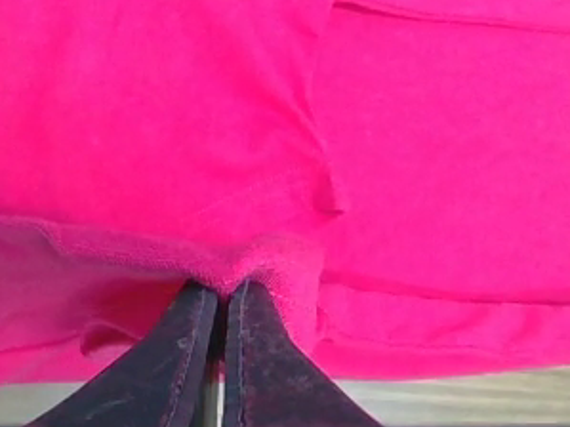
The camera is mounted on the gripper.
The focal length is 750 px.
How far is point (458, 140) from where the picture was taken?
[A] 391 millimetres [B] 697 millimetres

A

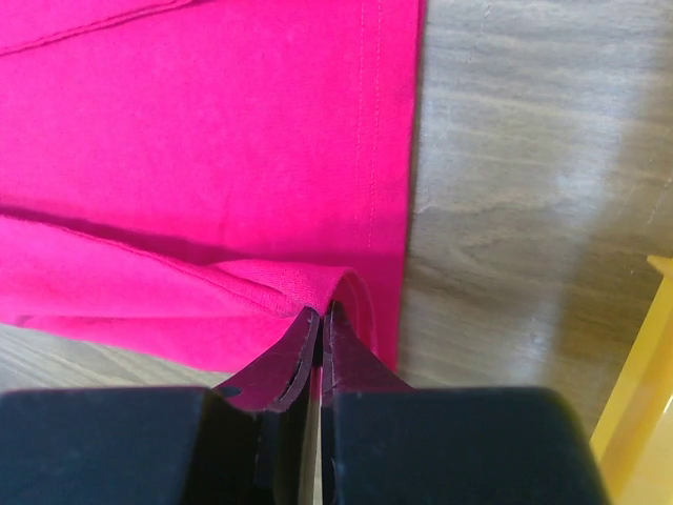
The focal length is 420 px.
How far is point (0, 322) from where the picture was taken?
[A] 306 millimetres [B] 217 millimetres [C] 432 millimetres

A

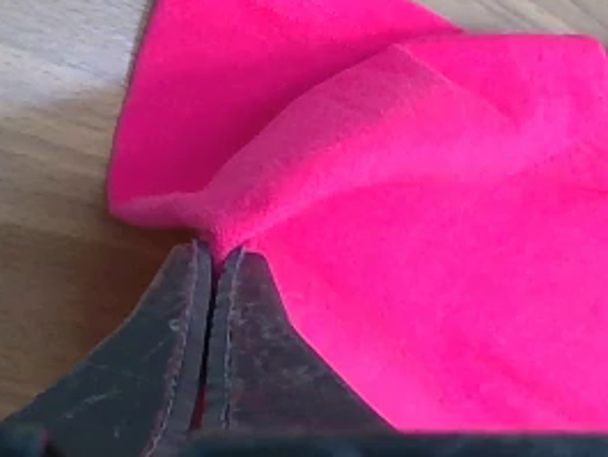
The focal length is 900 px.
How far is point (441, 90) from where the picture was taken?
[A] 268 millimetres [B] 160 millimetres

A

